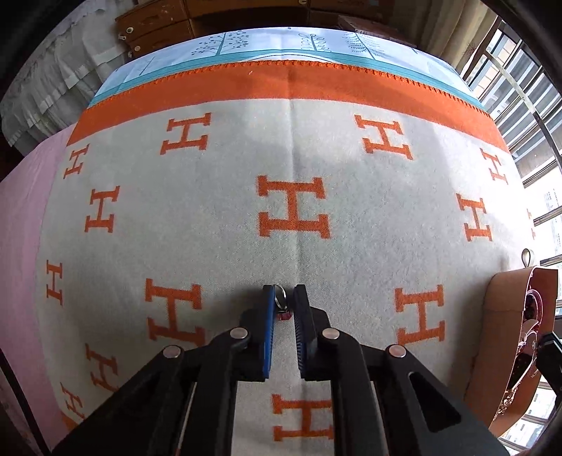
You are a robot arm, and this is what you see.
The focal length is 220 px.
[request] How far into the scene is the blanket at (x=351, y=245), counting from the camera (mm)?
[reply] The depth is 136 millimeters.
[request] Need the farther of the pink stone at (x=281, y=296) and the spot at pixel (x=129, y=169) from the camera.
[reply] The farther one is the spot at pixel (x=129, y=169).
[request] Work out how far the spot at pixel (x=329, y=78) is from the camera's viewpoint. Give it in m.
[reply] 0.177 meters, roughly.
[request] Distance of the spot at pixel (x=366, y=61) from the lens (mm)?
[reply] Close to 192 millimeters.
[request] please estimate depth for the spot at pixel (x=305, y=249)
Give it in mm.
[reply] Somewhere near 136 millimeters.
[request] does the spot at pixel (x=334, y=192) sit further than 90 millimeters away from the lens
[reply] Yes.
